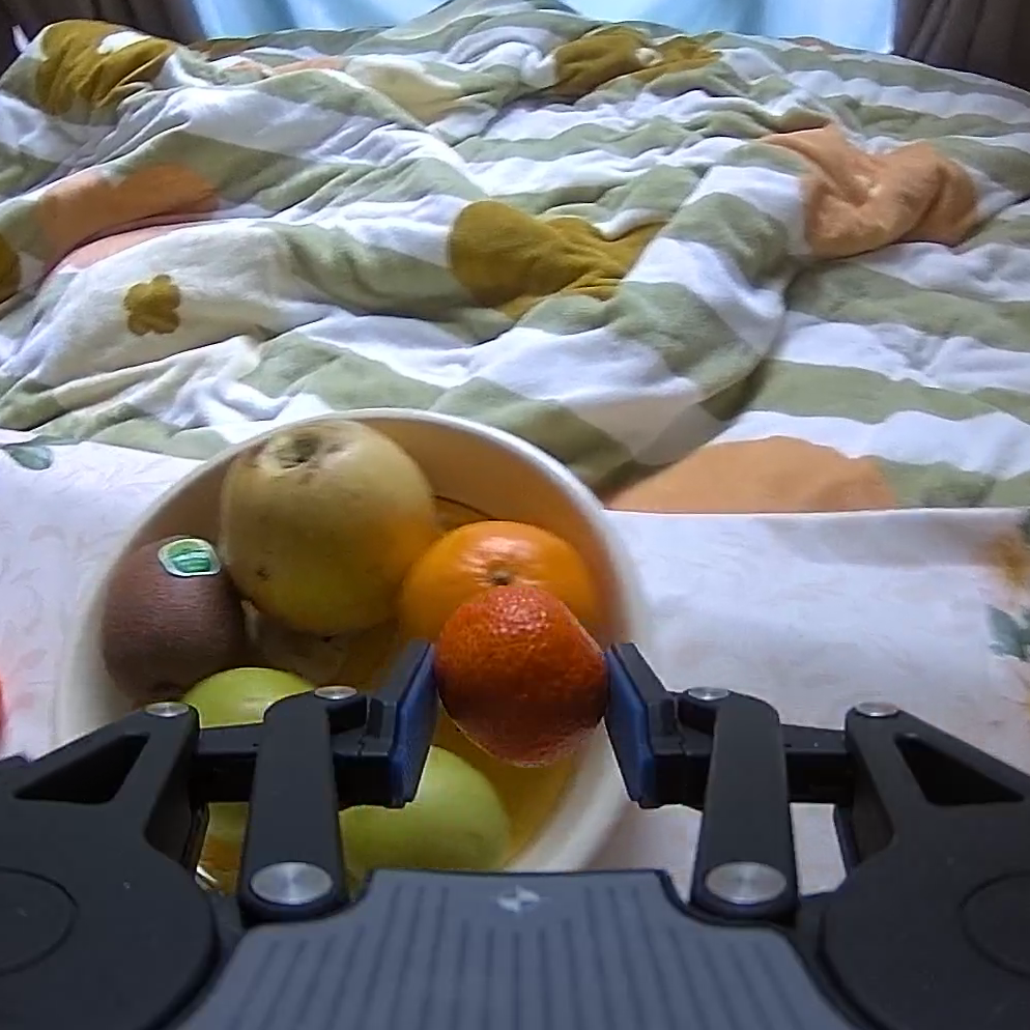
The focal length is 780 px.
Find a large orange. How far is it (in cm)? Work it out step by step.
Position in the image: (479, 556)
Opposite edges: (403, 582), (591, 577)
Size in the image = √((591 - 403)² + (582 - 577)²) = 188 px
Physical size ≈ 5.5 cm
Distance from the camera = focal length · physical size / size in the image = 780 · 5.5 / 188 = 22.8 cm
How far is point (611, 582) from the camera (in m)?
0.228
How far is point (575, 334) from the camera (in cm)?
52.3
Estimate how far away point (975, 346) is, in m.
0.560
